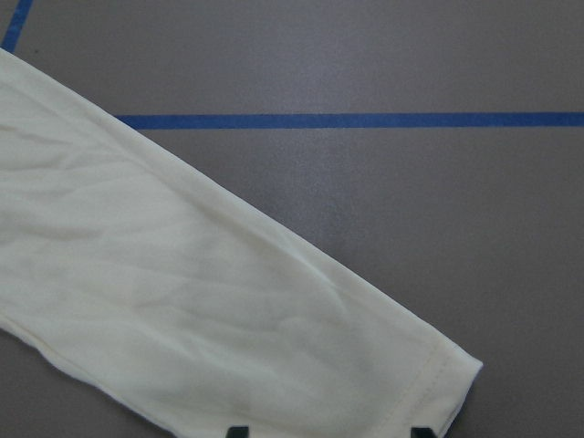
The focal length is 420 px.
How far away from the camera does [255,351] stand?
197 millimetres

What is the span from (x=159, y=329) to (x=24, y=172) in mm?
123

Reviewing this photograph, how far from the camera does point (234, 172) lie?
0.237m

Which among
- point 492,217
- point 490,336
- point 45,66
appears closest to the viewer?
point 490,336

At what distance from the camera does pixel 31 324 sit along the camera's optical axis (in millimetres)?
203

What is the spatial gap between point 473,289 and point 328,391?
0.087m

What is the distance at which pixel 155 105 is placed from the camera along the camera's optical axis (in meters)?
0.256

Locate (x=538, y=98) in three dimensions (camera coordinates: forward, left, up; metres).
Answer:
(0.256, -0.150, 0.073)

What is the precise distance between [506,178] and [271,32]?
6.80 inches

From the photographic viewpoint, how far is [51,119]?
252 mm

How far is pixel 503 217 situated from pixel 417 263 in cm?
5.5

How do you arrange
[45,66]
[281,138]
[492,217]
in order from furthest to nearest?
[45,66], [281,138], [492,217]

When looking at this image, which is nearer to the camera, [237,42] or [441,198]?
[441,198]

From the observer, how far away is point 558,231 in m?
0.221

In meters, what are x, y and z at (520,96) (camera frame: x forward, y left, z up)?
(0.257, -0.139, 0.074)

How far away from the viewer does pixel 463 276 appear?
212 mm

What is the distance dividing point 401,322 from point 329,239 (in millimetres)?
54

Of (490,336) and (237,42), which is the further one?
(237,42)

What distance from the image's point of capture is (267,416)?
0.611 feet

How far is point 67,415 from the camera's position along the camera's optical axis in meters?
0.187

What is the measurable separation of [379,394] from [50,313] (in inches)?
6.33

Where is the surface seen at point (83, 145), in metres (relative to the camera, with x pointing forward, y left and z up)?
(0.244, 0.121, 0.042)
